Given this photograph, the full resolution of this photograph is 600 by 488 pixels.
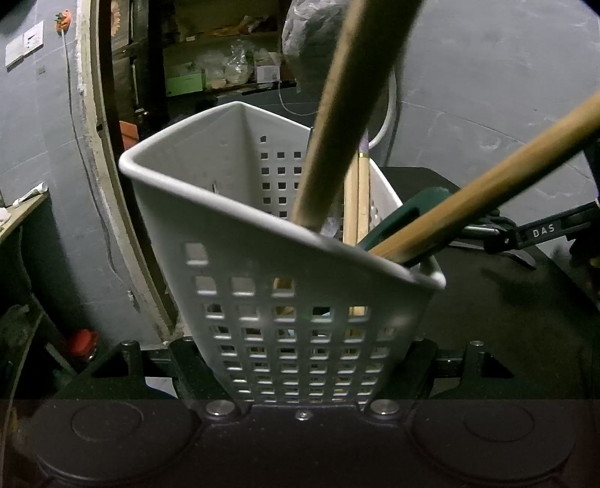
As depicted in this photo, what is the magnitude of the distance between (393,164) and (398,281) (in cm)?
78.0

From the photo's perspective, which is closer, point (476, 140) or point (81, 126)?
point (476, 140)

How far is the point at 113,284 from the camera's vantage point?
86.1cm

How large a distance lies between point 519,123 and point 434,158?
0.847 ft

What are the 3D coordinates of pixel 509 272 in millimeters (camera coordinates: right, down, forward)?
(255, 12, 288)

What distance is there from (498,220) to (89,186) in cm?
101.3

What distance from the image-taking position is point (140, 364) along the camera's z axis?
0.078 meters

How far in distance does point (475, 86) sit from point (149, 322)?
1.287 m

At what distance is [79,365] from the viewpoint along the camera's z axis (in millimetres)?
811

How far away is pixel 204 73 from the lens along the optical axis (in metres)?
1.493

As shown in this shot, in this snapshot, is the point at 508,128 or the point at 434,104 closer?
the point at 508,128

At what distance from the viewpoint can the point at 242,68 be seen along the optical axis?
5.156 ft

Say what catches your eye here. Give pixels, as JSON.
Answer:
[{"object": "white basket", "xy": [300, 300]}]

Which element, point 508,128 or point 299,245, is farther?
point 508,128

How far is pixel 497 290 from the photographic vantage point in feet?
0.864

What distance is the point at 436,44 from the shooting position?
0.430 metres

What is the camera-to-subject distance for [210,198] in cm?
6.2

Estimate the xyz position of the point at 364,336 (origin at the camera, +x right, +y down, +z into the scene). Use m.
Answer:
(0.018, 0.022, 0.083)
